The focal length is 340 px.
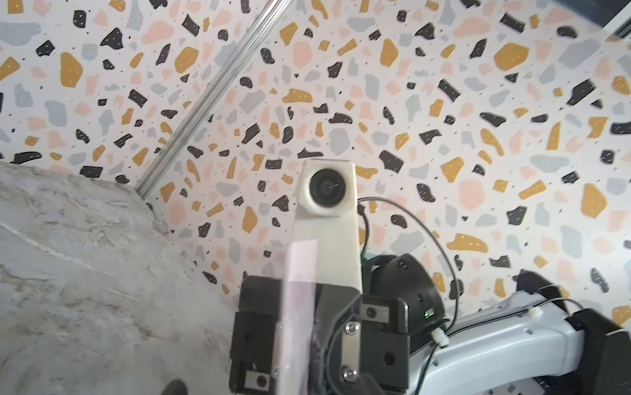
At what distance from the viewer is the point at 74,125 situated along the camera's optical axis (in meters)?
0.610

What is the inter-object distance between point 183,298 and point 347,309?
21.49 inches

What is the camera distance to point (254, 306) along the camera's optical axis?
20.1 cm

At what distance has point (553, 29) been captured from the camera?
31.37 inches

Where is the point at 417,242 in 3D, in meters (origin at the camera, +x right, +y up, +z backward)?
(0.216, -0.095, -0.786)

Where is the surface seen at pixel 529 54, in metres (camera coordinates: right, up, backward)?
(0.442, 0.280, -0.798)

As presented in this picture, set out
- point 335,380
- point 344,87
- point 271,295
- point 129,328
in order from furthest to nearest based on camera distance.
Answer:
1. point 344,87
2. point 129,328
3. point 271,295
4. point 335,380

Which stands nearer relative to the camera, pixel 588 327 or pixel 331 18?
pixel 588 327

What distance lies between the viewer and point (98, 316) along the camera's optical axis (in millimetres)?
433

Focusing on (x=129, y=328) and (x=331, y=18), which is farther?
(x=331, y=18)

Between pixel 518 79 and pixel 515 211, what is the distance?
0.262 metres

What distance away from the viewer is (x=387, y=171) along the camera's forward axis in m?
0.809

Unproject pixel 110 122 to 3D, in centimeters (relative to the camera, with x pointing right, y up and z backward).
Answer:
(-43.7, 14.7, -67.5)

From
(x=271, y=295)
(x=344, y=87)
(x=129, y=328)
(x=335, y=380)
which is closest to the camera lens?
(x=335, y=380)

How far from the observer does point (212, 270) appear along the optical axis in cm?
83.9

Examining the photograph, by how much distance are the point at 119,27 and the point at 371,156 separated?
56.9cm

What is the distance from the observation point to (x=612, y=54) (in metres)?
0.776

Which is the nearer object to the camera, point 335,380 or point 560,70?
point 335,380

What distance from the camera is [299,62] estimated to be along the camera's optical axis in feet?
2.810

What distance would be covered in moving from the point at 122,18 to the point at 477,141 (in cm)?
74.1

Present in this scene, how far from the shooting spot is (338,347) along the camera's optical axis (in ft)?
0.589

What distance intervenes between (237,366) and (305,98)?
0.722 metres

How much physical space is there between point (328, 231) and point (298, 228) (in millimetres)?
18
